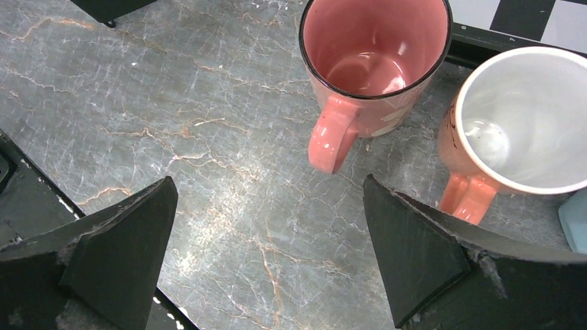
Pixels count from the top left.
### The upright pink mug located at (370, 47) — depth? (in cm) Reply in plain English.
Approximately 28.8 centimeters.

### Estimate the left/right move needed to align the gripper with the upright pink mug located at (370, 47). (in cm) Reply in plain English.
About 8.7 centimeters right, I think.

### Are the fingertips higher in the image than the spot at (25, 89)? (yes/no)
No.

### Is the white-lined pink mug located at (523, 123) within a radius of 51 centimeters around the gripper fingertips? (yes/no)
Yes

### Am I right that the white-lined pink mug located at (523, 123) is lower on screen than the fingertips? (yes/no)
No.

